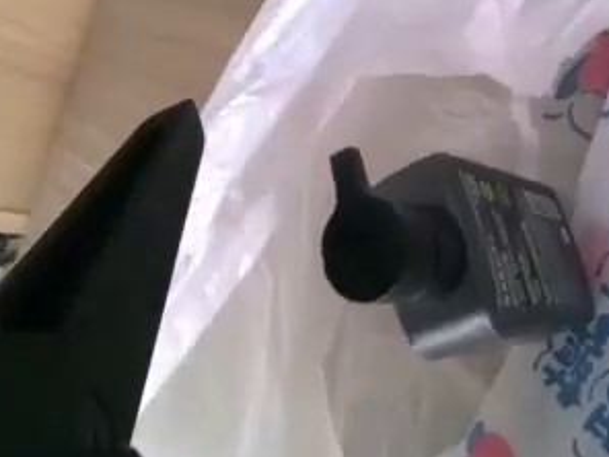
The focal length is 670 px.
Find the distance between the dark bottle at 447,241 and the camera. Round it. 8 in.
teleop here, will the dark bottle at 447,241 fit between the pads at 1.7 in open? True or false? False.
